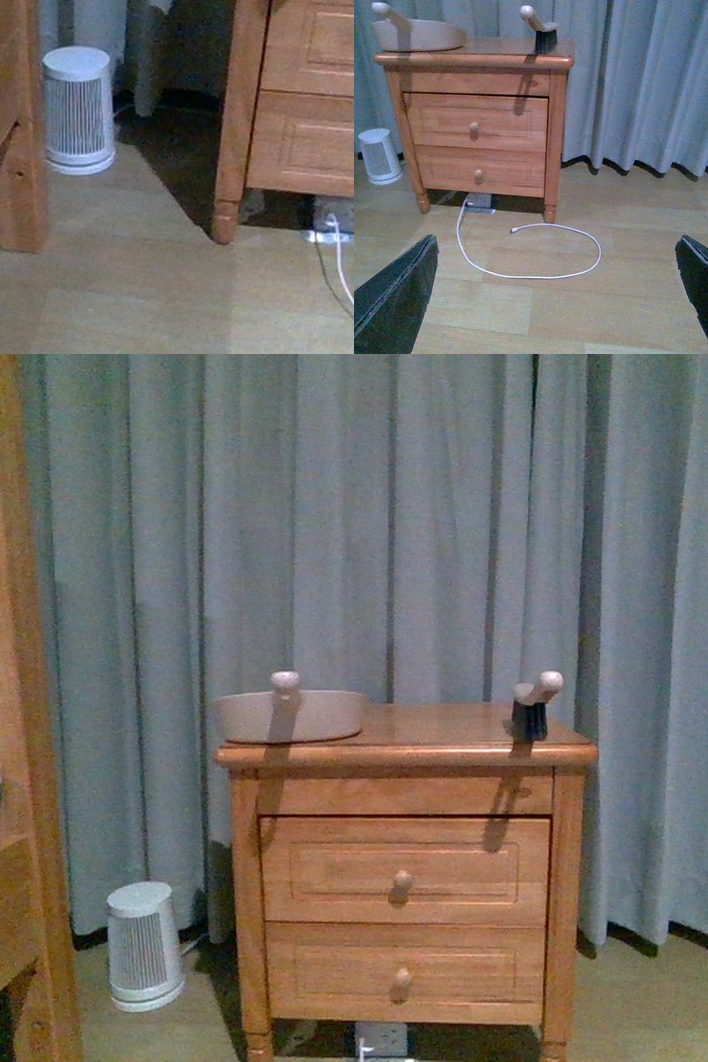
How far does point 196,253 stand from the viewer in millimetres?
909

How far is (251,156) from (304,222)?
16.4cm

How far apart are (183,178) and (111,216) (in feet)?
0.50

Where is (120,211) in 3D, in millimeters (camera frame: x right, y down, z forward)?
(-87, 52, 982)

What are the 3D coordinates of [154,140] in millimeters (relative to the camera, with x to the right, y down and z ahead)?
(-42, -64, 1161)

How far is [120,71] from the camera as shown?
1091 millimetres

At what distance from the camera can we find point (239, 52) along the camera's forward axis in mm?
798

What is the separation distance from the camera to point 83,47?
39.79 inches

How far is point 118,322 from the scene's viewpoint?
2.623ft

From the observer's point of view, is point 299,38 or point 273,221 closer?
point 299,38

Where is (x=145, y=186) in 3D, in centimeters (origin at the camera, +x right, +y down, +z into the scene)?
(-5.0, 1.5, 104.0)

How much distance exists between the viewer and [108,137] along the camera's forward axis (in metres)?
1.05

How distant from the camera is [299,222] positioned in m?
0.98

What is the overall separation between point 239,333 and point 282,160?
236 millimetres

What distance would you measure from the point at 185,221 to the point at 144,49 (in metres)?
0.29

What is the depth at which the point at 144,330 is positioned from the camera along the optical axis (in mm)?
789

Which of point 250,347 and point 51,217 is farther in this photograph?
point 51,217

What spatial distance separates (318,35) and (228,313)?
355 mm

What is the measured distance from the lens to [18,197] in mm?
848

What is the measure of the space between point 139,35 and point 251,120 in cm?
30.3
